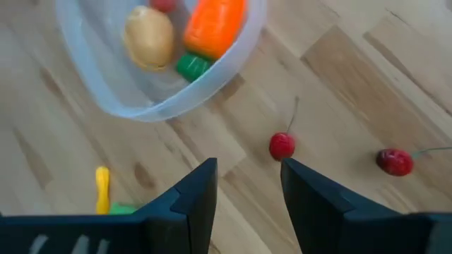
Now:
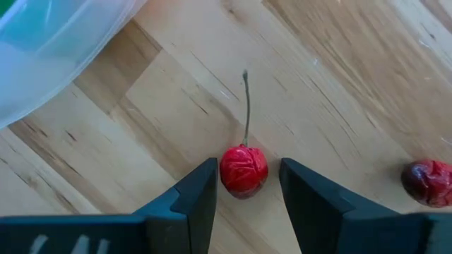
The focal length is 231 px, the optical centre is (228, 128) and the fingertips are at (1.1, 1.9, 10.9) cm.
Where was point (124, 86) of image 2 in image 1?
[222, 100]
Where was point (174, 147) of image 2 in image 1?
[246, 132]
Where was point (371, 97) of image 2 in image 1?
[360, 111]
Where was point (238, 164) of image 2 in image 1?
[280, 140]
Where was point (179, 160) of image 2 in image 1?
[248, 140]
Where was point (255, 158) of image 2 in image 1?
[289, 140]
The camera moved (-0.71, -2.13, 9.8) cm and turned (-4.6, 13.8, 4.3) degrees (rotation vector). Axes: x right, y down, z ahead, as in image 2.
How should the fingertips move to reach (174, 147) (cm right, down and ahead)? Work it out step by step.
In image 1: (246, 132)
Lens distortion: small
Without the rotation = (246, 132) rotated by (4.6, -13.8, -4.3) degrees = (190, 114)
Shift in y = 114 − 147 = -33 px
Pixels from centre = 114 − 128 = -14 px
Depth = (focal length × move down − pixels from centre × move ahead) ÷ shift = (231 × (-2.13) − (-14) × 9.8) ÷ (-33) = (-492.03 − (-137.2)) ÷ (-33) = -354.83 ÷ (-33) = 10.8 cm
Right of the camera = (x − centre x) × depth ÷ focal length = (174 − 228) × 10.8 ÷ 231 = -2.5 cm
Down from the camera = (y − centre y) × depth ÷ focal length = (147 − 128) × 10.8 ÷ 231 = 0.9 cm
From the fingertips = (right, down, depth) − fingertips = (-2.5, 0.9, 10.8) − (1.1, 1.9, 10.9) = (-3.6, -1.0, -0.1) cm
Between the fingers? maybe
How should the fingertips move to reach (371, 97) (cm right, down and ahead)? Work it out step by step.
In image 1: (360, 111)
Lens distortion: small
Without the rotation = (360, 111) rotated by (4.6, -13.8, -4.3) degrees = (293, 88)
Shift in x = 293 − 371 = -78 px
Pixels from centre = 293 − 228 = 65 px
Depth = (focal length × move right − pixels from centre × move ahead) ÷ shift = (231 × (-0.71) − 65 × 9.8) ÷ (-78) = (-164.01 − 637) ÷ (-78) = -801.01 ÷ (-78) = 10.3 cm
Right of the camera = (x − centre x) × depth ÷ focal length = (371 − 228) × 10.3 ÷ 231 = 6.4 cm
Down from the camera = (y − centre y) × depth ÷ focal length = (97 − 128) × 10.3 ÷ 231 = -1.4 cm
From the fingertips = (right, down, depth) − fingertips = (6.4, -1.4, 10.3) − (1.1, 1.9, 10.9) = (5.3, -3.3, -0.6) cm
Between the fingers? no
